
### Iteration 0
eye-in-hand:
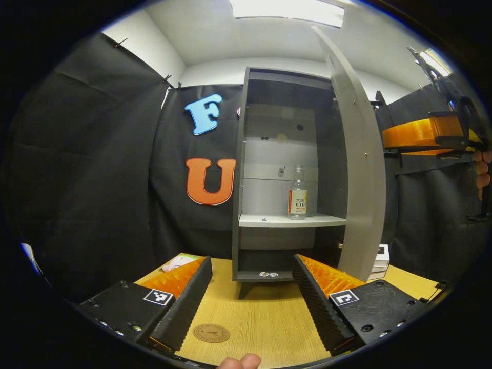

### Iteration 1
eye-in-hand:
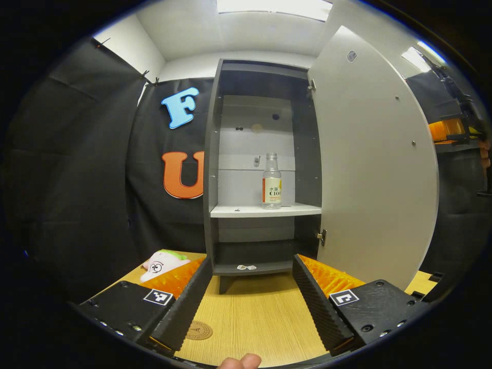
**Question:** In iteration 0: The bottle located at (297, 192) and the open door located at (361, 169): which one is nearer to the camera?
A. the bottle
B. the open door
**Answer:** B

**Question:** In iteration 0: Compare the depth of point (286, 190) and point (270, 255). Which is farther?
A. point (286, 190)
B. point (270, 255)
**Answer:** A


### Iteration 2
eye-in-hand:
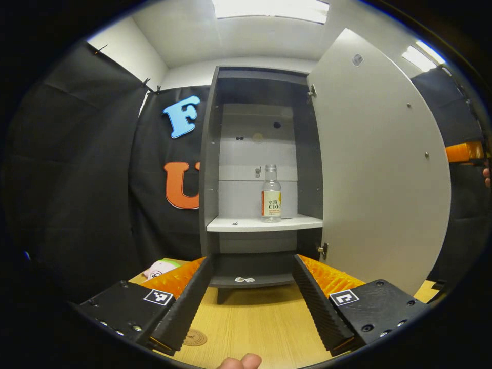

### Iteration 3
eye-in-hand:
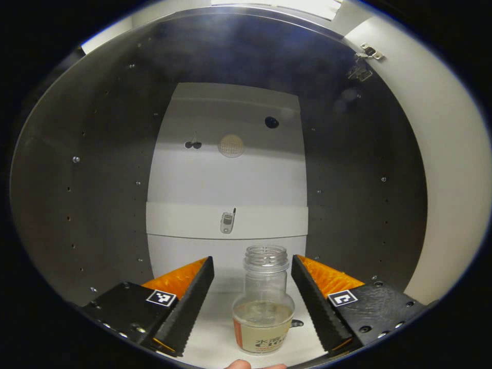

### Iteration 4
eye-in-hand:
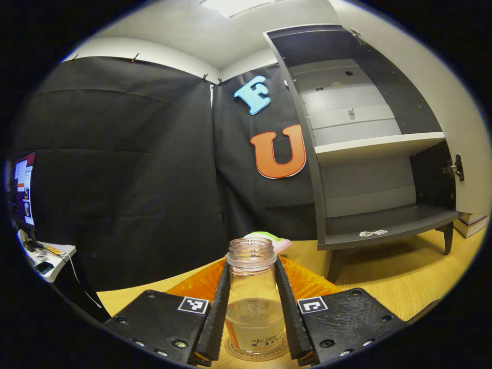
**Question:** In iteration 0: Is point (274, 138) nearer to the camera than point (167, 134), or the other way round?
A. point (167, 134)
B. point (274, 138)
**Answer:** B

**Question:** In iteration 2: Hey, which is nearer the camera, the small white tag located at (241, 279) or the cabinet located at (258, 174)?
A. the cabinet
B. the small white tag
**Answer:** B


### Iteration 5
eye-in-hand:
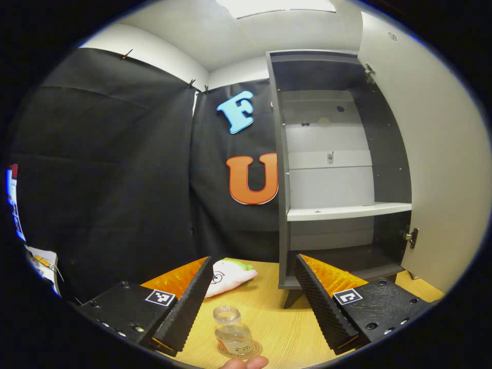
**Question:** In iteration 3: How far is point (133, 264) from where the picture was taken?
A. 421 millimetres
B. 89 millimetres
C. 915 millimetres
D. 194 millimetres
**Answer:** D

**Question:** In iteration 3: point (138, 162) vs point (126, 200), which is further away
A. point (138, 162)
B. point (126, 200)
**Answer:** A

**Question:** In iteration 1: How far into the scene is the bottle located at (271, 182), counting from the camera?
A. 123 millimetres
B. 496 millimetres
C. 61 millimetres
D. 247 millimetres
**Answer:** B

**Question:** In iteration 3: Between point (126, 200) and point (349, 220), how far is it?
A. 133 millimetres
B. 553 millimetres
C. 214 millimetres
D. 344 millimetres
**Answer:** D

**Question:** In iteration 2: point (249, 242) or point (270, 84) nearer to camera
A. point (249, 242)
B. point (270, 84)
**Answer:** B

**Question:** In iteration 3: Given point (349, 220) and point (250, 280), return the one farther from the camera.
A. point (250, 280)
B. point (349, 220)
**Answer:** B

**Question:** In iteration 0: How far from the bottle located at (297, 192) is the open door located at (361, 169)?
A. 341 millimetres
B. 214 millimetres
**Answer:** B

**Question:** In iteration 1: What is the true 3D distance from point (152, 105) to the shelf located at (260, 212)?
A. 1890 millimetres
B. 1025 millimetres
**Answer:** B

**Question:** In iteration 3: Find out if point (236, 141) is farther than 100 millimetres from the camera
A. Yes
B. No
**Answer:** A

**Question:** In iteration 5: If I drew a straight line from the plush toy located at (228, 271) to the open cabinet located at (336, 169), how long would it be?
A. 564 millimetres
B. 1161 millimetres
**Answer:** A

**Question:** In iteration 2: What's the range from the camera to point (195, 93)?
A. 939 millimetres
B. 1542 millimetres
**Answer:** A

